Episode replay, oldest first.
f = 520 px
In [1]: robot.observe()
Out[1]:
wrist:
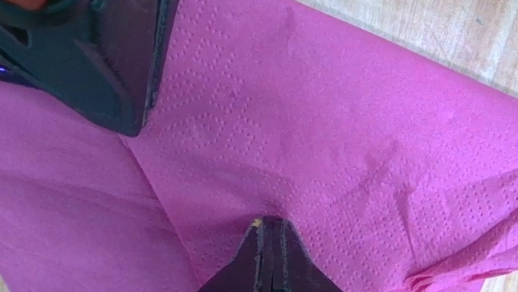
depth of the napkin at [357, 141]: 15.0 cm
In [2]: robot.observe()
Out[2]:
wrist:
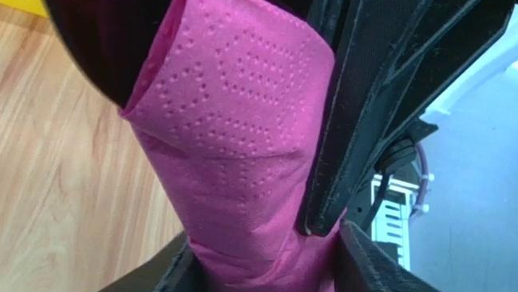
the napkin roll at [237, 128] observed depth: 8.1 cm
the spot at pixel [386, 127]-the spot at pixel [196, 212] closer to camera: the spot at pixel [196, 212]
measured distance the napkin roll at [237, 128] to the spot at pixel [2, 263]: 39.8 cm
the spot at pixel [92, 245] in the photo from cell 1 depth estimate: 15.2 cm
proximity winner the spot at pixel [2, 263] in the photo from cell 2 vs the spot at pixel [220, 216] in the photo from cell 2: the spot at pixel [220, 216] in the photo from cell 2
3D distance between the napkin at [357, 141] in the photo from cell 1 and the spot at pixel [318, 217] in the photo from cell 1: 2.5 cm
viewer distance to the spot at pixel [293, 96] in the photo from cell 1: 14.8 cm
